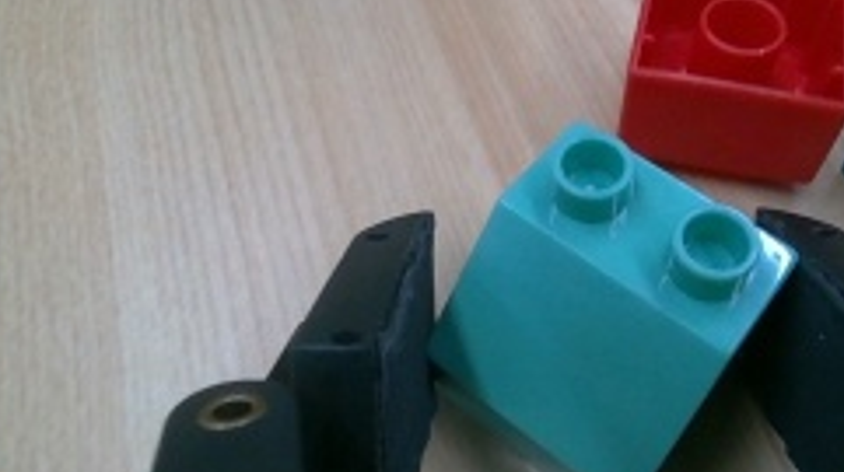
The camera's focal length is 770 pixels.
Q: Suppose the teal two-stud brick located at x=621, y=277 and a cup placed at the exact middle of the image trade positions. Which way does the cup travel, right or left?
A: right
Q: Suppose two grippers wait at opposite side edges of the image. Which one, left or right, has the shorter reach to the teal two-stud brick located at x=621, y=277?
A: right
